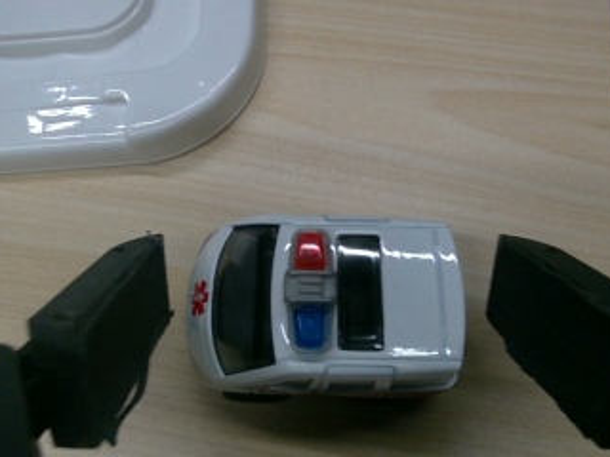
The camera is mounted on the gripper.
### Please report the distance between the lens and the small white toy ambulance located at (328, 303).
0.085 m

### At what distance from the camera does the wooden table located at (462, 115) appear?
0.131 m

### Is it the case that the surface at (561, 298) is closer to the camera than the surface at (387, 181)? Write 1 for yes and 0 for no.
1

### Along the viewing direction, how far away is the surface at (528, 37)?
0.139 m

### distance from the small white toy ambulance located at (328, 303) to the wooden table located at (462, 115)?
0.081 m

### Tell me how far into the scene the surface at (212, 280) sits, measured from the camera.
0.092 m

